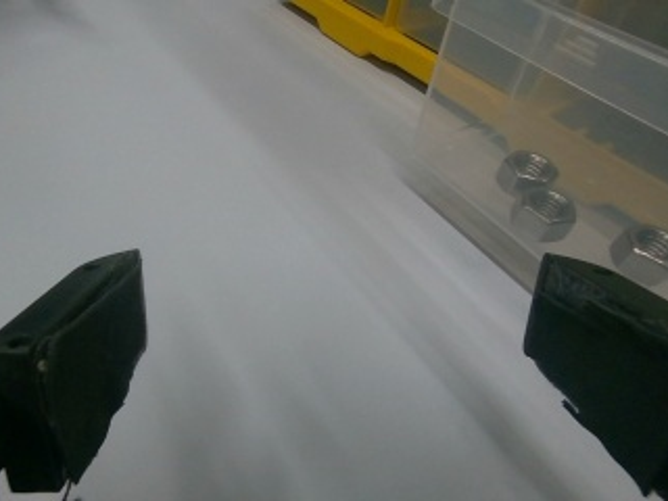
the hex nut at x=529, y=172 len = 0.9 inches
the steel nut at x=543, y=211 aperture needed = 0.9 inches
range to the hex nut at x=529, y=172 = 6.5 inches
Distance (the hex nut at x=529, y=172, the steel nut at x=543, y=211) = 0.6 inches
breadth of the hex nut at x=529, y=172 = 0.6 inches
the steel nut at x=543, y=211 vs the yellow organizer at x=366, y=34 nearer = the steel nut
